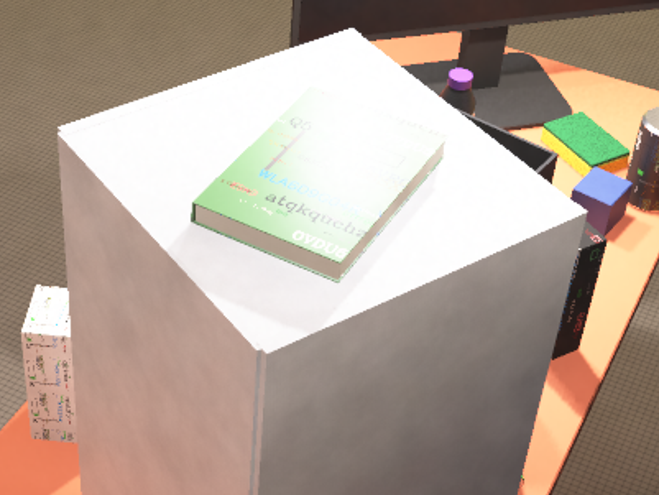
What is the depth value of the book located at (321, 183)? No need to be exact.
1053 mm
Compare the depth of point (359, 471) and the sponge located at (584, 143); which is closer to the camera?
Point (359, 471)
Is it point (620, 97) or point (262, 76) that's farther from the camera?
Point (620, 97)
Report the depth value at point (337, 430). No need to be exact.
1048 mm
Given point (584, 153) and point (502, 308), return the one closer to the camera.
Point (502, 308)
